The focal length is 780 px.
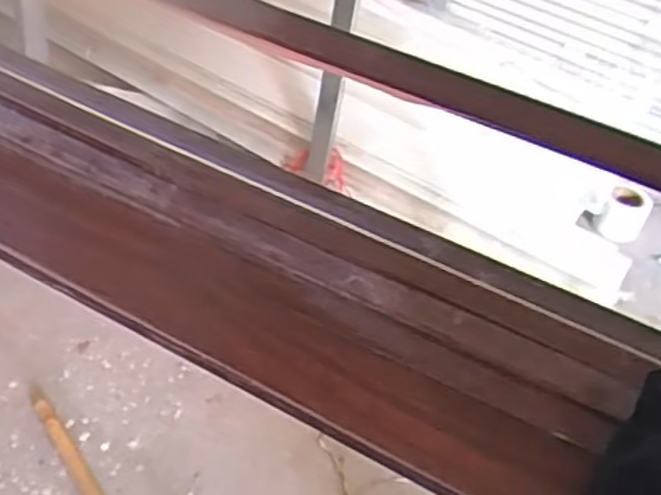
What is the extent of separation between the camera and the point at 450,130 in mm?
1694

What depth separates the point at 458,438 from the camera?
33.2 centimetres

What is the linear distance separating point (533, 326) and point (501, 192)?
1411 mm

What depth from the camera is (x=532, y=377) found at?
0.362m

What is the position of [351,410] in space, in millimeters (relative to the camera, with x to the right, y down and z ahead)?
(9, 70, 336)

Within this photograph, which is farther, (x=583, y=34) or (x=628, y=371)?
(x=583, y=34)

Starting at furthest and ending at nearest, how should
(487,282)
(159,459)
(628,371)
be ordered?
(159,459) → (487,282) → (628,371)

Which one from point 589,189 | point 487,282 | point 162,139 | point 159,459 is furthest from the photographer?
point 589,189

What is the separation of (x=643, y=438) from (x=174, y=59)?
1.862 m

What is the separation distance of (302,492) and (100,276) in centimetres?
102.5

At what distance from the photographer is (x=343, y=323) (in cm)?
38.4

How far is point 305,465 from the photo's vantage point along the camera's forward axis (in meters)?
1.352

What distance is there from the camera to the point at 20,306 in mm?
1525

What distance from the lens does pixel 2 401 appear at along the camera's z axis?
1.394 meters

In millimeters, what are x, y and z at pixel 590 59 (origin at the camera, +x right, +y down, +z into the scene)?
(587, -425, 1762)

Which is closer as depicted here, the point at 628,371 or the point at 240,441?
the point at 628,371

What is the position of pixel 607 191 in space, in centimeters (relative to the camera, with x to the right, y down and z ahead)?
(59.0, -12.0, 166.5)

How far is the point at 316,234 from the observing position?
1.397ft

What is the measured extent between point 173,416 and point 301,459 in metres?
0.248

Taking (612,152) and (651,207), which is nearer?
(612,152)

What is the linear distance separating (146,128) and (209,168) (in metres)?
0.059

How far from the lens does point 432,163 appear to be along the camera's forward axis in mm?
1787

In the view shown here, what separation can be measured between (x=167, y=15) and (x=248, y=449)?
45.06 inches
